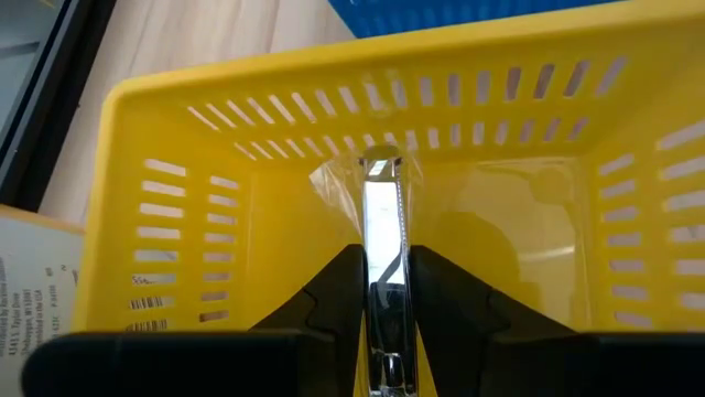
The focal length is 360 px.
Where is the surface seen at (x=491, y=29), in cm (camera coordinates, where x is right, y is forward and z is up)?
(3.1, 8.0, 3.9)

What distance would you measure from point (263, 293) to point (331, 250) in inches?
1.28

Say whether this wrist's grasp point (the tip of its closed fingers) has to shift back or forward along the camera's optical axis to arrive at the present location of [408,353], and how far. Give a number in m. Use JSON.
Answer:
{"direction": "back", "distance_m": 0.021}

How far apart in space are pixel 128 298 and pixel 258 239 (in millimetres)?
56

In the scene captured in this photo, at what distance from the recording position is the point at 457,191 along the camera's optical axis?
136 mm

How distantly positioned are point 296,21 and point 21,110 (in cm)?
16.8

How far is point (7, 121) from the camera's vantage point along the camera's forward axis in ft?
0.661

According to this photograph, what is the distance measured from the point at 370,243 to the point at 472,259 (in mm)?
47

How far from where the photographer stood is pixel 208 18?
0.213 metres

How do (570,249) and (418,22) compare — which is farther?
(418,22)

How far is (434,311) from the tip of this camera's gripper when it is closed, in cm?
3.0

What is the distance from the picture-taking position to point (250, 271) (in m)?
0.148

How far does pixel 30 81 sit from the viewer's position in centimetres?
20.9

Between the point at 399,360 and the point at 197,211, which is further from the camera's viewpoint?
the point at 197,211

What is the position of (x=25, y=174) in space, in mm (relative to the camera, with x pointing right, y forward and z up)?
(-184, 196, 15)

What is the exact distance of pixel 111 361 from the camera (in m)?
0.035

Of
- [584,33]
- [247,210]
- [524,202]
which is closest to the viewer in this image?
[584,33]

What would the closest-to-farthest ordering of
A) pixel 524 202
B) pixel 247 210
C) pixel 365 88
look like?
pixel 365 88 → pixel 524 202 → pixel 247 210

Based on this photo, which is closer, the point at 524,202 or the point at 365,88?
the point at 365,88

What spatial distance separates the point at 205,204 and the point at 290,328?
0.087m

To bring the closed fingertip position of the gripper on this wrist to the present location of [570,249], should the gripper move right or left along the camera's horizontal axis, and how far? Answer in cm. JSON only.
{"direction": "right", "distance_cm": 6.2}

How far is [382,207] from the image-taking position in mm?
102

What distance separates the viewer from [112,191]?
0.099 meters

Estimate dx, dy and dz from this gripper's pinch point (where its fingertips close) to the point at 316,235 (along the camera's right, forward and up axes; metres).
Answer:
(-0.026, 0.035, 0.005)

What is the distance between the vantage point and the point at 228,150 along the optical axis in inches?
5.47

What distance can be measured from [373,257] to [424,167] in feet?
0.193

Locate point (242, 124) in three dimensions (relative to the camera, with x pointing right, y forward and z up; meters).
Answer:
(-0.039, 0.122, 0.027)
